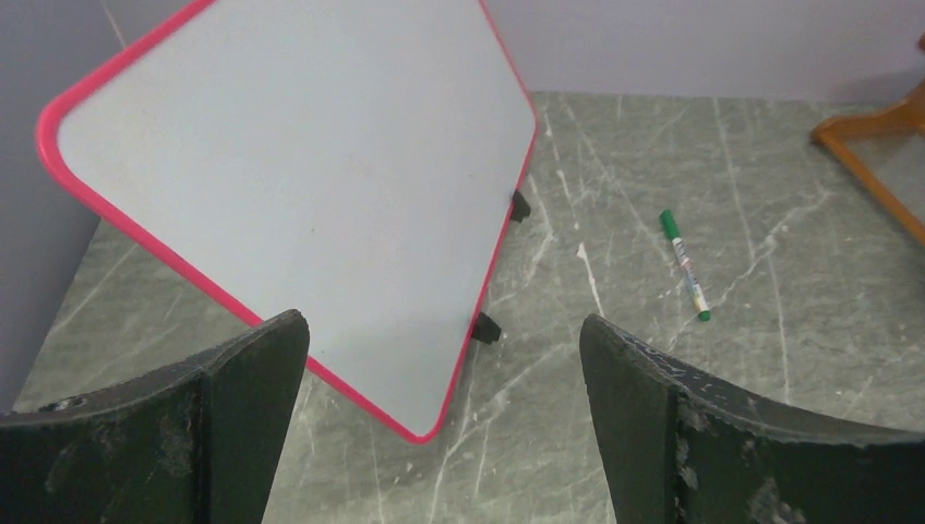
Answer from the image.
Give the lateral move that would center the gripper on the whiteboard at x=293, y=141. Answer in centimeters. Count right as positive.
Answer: -9.6
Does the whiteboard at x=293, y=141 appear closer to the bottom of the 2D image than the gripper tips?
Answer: no
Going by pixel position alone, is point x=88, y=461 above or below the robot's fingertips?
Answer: below
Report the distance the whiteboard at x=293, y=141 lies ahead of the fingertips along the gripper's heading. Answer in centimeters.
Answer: 15.3
